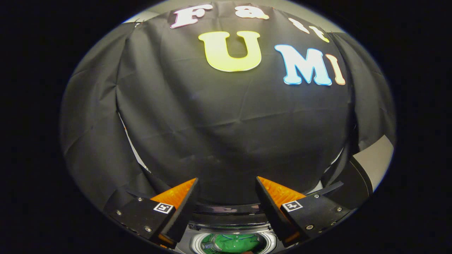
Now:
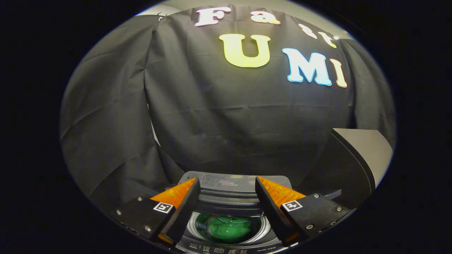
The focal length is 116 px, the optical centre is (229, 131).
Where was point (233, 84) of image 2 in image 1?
[219, 93]
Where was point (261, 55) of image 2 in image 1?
[251, 55]
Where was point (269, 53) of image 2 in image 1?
[260, 51]
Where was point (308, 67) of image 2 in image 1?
[305, 65]
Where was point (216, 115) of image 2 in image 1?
[204, 134]
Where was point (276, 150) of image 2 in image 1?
[276, 163]
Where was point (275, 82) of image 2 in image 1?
[270, 87]
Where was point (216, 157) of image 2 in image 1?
[211, 178]
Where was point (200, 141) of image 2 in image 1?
[190, 164]
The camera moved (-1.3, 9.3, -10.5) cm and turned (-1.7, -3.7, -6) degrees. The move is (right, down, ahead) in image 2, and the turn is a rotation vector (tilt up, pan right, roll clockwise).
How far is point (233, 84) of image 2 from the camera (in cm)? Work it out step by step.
In image 1: (219, 93)
Lens distortion: too large to triangulate
Depth by eye ≈ 60.4 cm
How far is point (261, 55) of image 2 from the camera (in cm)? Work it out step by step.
In image 1: (251, 55)
Lens distortion: too large to triangulate
Depth by eye ≈ 53.5 cm
